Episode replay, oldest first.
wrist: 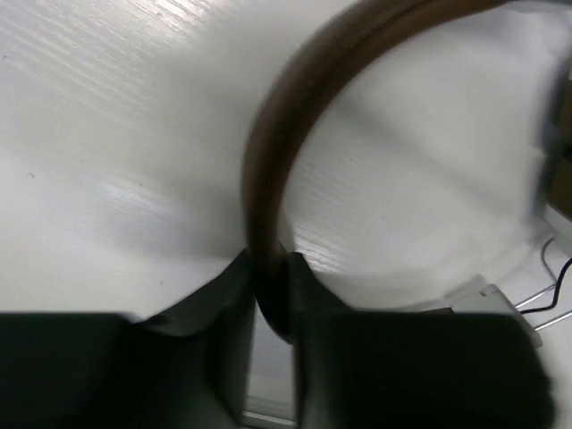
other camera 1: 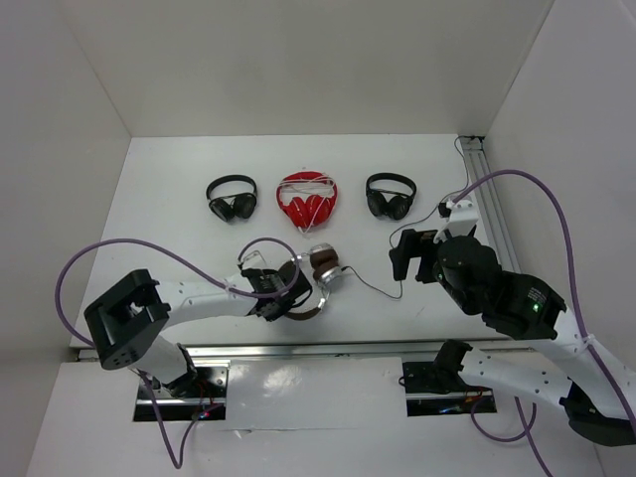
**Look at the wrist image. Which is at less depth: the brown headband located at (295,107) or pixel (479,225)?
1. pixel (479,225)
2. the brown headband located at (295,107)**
2. the brown headband located at (295,107)

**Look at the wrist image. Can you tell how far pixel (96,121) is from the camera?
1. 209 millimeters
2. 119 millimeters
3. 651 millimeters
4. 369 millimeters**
2. 119 millimeters

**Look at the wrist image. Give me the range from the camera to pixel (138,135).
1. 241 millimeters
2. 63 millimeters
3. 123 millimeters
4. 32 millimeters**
3. 123 millimeters

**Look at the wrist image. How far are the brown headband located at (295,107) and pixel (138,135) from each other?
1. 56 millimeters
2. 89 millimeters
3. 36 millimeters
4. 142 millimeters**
1. 56 millimeters

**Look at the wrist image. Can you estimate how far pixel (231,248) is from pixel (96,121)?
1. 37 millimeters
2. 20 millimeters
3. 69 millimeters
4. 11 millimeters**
3. 69 millimeters

